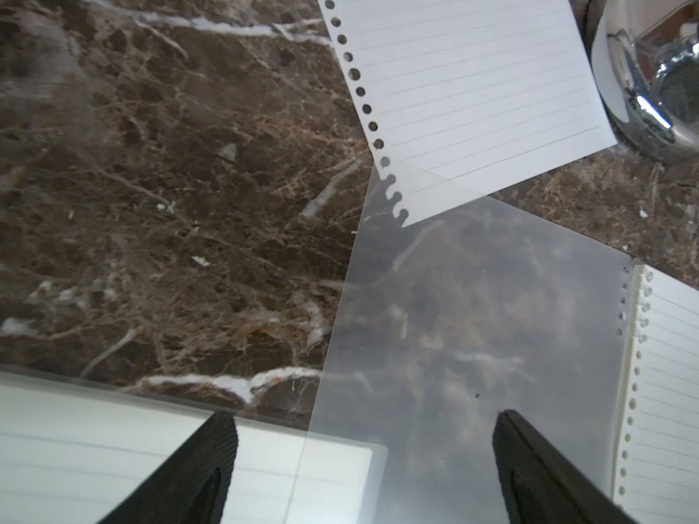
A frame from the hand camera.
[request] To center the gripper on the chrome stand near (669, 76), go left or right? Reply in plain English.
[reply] Right, I think.
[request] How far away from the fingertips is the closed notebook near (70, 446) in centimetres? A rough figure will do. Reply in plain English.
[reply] I estimate 12 cm.
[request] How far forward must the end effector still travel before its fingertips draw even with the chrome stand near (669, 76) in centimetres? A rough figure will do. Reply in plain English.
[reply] 18 cm ahead.
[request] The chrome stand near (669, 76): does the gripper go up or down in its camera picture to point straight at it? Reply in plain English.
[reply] It's up.
